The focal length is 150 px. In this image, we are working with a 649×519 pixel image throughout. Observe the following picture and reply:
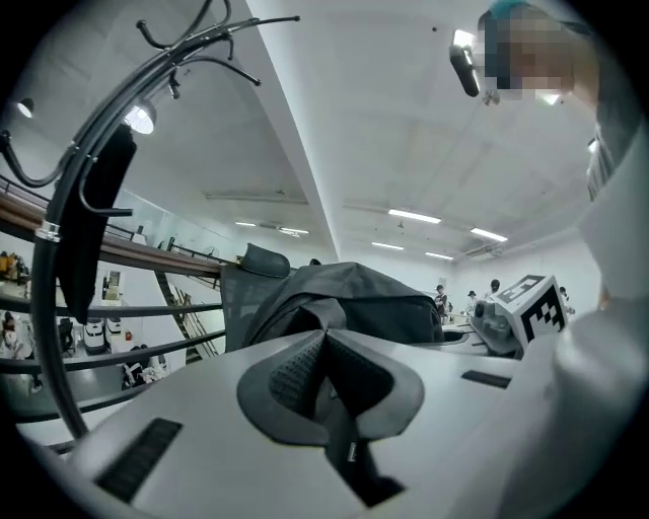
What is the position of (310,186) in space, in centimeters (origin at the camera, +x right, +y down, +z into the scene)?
(-15.6, -89.5, 185.1)

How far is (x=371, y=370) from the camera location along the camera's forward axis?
0.212 ft

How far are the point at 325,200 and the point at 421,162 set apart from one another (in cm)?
208.7

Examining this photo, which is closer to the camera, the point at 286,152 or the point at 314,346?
the point at 314,346

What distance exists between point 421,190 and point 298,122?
130.91 inches

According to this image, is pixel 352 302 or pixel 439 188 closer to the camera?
pixel 352 302

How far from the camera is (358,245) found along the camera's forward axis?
6234 millimetres

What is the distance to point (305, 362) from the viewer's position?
8.3cm

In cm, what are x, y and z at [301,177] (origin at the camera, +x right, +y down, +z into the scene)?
(-25.7, -94.1, 171.7)

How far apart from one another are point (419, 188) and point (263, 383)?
414.8 centimetres

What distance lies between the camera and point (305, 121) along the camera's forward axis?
1145 millimetres

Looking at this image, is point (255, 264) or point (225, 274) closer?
point (225, 274)

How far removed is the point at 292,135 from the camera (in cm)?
110.6

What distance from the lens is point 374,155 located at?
2564 millimetres

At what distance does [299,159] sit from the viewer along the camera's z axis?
4.630 feet

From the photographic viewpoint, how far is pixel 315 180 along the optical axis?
1.775 metres

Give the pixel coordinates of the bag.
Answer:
[349,299]

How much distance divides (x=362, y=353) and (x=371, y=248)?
6.421 m
